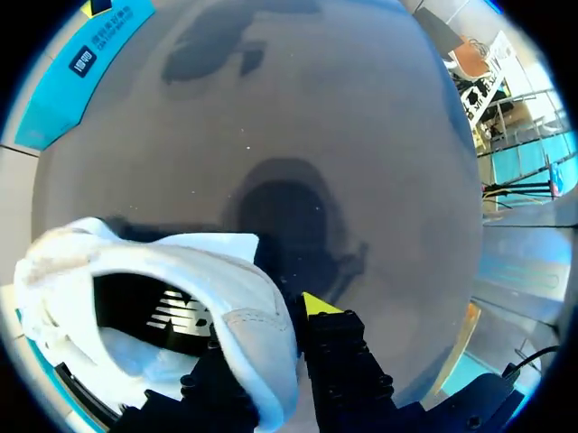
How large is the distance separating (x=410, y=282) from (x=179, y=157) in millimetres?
253

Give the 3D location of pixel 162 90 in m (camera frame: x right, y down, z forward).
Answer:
(-0.145, -0.151, 0.146)

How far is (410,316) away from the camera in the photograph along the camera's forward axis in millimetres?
157

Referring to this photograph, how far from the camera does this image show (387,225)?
155mm

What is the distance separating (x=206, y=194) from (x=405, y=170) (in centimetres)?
18.6

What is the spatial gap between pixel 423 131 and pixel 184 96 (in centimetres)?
26.4

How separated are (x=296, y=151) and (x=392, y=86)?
15.4 centimetres

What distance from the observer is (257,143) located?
151 mm

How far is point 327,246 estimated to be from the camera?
153 mm

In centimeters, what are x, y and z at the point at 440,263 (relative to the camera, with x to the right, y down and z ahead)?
(17.0, 4.8, 15.9)

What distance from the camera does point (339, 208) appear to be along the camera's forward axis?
153 mm

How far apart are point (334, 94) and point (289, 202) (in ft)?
0.391

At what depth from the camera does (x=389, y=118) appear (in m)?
0.157

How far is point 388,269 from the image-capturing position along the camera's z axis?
15.5cm

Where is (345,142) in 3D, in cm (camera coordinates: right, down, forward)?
(5.1, -7.0, 15.4)

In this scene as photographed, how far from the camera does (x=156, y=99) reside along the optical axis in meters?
0.145

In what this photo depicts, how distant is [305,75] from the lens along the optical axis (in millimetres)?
153

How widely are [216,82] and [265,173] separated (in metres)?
0.119
